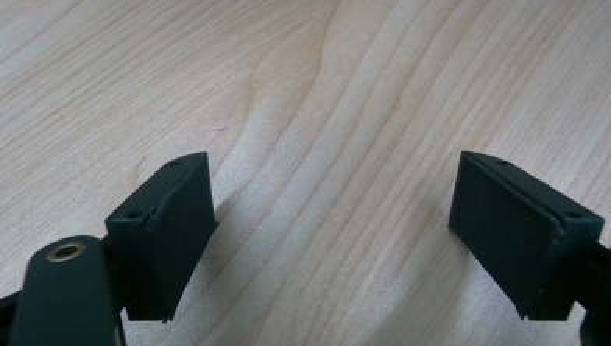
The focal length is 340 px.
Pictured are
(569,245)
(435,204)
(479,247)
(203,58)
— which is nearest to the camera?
(569,245)

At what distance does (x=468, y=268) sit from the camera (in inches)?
3.87

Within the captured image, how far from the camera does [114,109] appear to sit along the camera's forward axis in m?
0.12

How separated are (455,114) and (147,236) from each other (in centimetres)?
10.7

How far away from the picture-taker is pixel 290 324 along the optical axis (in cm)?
9.2

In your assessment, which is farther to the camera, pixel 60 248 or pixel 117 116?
pixel 117 116

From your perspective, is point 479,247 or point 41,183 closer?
point 479,247

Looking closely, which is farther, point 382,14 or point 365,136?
point 382,14

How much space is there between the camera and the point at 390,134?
117mm

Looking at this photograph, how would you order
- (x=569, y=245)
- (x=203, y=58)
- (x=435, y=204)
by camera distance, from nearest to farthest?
(x=569, y=245), (x=435, y=204), (x=203, y=58)

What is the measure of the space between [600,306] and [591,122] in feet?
0.29

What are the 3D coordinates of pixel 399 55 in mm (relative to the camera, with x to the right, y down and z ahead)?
(37, -47, 133)

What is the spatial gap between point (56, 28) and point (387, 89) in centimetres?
13.9

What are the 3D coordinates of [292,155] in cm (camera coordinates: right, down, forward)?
(-0.4, -0.6, 11.4)

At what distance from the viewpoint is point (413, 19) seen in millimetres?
142

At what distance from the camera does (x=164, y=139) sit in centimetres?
11.7

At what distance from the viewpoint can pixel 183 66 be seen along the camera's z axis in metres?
0.13

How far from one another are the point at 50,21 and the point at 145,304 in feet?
0.47

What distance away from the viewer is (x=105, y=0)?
14.9 cm

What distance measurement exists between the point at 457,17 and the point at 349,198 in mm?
96

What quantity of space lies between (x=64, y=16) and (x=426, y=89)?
0.15m

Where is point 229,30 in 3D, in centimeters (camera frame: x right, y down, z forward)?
(-3.1, -5.9, 14.0)

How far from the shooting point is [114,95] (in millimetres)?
125
